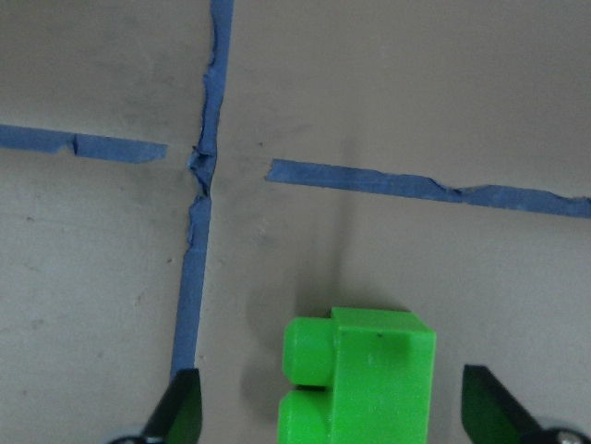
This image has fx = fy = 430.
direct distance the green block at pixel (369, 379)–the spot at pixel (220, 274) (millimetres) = 78
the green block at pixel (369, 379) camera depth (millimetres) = 162
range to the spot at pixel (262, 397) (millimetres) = 198
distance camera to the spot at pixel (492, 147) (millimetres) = 192
